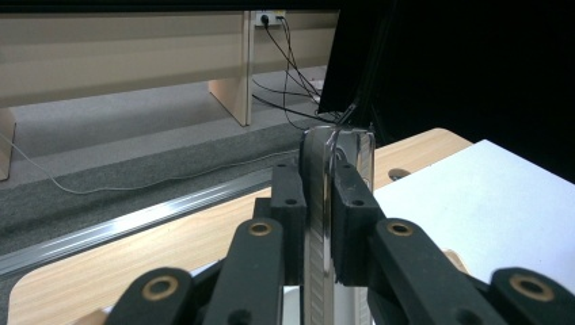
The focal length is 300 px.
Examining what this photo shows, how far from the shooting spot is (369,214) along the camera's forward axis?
77mm

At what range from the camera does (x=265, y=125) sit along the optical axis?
190.5cm

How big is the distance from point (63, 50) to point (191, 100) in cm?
92.2

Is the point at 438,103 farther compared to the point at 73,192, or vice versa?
the point at 73,192

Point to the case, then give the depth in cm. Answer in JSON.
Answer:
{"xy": [342, 145], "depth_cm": 11.2}

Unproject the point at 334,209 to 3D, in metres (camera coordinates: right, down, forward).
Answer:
(0.015, 0.014, 0.092)

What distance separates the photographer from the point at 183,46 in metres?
1.427

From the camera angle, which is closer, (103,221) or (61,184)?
(103,221)

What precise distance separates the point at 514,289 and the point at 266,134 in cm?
179.0

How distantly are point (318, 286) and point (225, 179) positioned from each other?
4.621 ft

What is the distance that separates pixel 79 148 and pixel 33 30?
0.641m

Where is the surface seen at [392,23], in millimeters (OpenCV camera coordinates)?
(465, -616, 1294)

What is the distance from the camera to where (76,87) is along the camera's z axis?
1.321 meters

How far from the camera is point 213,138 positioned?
174.7cm

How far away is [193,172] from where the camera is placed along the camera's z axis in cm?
149.4

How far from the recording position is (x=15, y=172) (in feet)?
4.605

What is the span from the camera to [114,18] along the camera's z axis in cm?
123.2

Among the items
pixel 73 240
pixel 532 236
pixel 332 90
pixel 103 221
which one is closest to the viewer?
pixel 532 236
